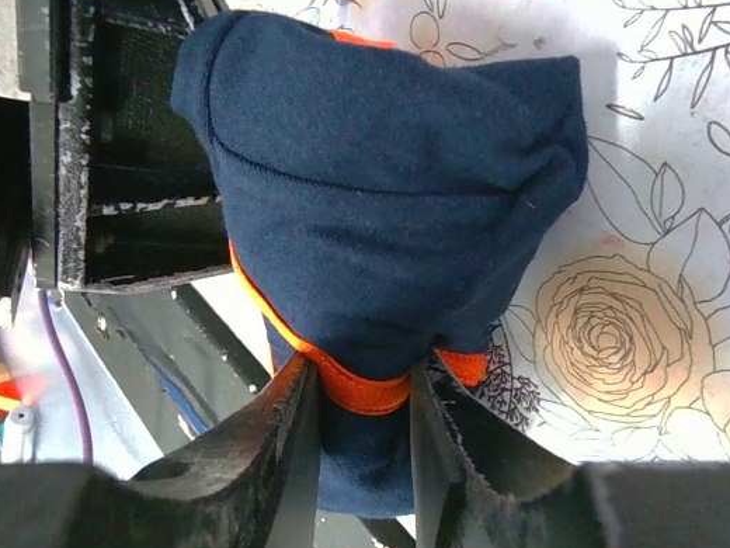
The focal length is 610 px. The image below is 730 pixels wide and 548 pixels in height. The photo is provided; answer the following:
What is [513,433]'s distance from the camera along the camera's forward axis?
89 mm

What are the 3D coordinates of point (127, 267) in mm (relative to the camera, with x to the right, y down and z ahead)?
(-56, -1, 143)

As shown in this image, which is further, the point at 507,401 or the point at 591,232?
the point at 507,401

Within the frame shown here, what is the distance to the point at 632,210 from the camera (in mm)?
122

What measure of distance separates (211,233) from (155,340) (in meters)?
0.205

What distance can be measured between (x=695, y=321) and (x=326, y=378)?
0.075 m

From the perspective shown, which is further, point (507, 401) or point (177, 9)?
point (507, 401)

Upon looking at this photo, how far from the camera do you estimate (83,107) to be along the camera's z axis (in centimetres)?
10.8

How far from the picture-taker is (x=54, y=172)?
0.115 meters

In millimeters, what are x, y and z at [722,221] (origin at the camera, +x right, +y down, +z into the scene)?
(65, -10, 110)

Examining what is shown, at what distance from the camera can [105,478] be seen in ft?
0.119

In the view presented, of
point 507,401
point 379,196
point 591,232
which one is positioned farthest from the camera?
point 507,401

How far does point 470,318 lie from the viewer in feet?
0.432

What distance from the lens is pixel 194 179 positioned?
0.461 ft

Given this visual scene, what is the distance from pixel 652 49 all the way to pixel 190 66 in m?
0.084

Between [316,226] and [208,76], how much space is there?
0.031m

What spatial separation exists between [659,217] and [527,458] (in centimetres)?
6.5

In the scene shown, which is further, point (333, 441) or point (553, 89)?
point (333, 441)

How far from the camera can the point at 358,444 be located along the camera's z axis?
0.135 metres

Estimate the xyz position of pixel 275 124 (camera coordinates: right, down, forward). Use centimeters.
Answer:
(-1.5, -2.5, 10.3)

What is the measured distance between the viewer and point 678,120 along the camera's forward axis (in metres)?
0.112

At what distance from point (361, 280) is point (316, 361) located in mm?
23

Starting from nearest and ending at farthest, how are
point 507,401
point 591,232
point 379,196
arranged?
point 379,196
point 591,232
point 507,401
